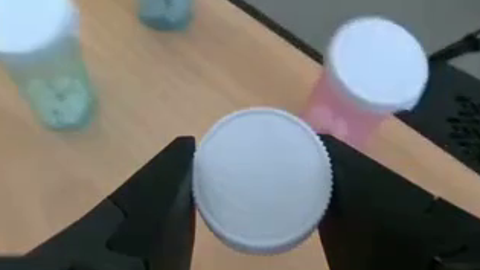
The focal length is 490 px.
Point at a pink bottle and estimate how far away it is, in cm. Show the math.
Position in the image: (372, 83)
Endpoints: (325, 64), (416, 103)
Span in the image = √((416 - 325)² + (103 - 64)²) = 99 px
Physical span ≈ 2.6 cm
Distance from the camera = focal length · physical span / span in the image = 490 · 2.6 / 99 = 12.9 cm
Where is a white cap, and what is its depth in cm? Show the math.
Position in the image: (264, 176)
Endpoints: (262, 109), (262, 252)
Span in the image = 252 - 109 = 143 px
Physical span ≈ 2.7 cm
Distance from the camera = focal length · physical span / span in the image = 490 · 2.7 / 143 = 9.3 cm
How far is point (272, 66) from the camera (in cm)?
19.8
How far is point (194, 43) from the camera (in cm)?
20.2
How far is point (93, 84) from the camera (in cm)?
19.2
